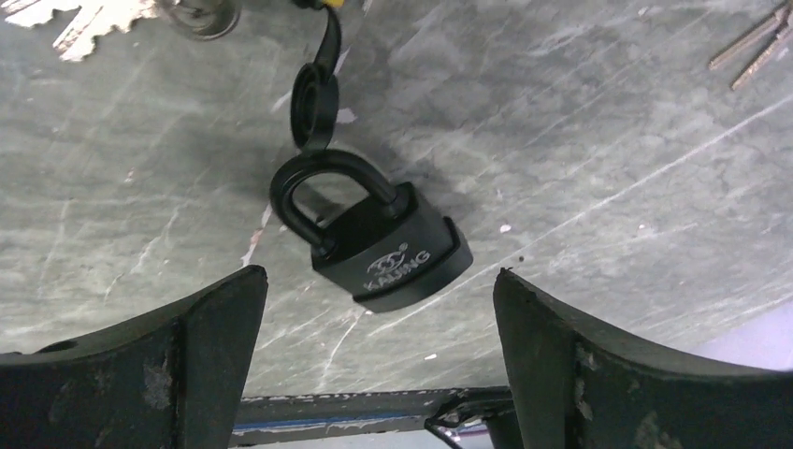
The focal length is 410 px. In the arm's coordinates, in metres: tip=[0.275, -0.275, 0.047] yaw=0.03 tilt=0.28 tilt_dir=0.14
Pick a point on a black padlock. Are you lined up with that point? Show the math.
Black padlock: at (388, 248)
Going straight down, the gripper lands at: (371, 248)
Gap right in the image ≈ 0.006 m
Gap up in the image ≈ -0.001 m
Image right, in the arm's axes = (cos(yaw), sin(yaw)) = (cos(0.03), sin(0.03)) = (1.000, 0.030)
Image up, in the arm's axes = (-sin(yaw), cos(yaw)) = (-0.030, 1.000)
Move = gap right · image right + gap up · image up = 0.006 · (1.000, 0.030) + (-0.001) · (-0.030, 1.000) = (0.006, -0.001) m
New position = tip + move = (0.275, -0.275) + (0.006, -0.001) = (0.281, -0.276) m
Distance to move = √(0.006² + (-0.001)²) = 0.006 m
Lined up (within 0.02 m)? 0.006 < 0.02, so yes
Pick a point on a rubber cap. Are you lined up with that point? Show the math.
Rubber cap: at (314, 94)
Going straight down, the gripper lands at: (371, 248)
Gap right in the image ≈ -0.012 m
Gap up in the image ≈ 0.068 m
Image right, in the arm's axes = (cos(yaw), sin(yaw)) = (cos(0.03), sin(0.03)) = (1.000, 0.030)
Image up, in the arm's axes = (-sin(yaw), cos(yaw)) = (-0.030, 1.000)
Move = gap right · image right + gap up · image up = -0.012 · (1.000, 0.030) + 0.068 · (-0.030, 1.000) = (-0.014, 0.068) m
New position = tip + move = (0.275, -0.275) + (-0.014, 0.068) = (0.261, -0.207) m
Distance to move = √((-0.014)² + 0.068²) = 0.069 m
Lined up (within 0.02 m)? 0.069 ≥ 0.02, so no
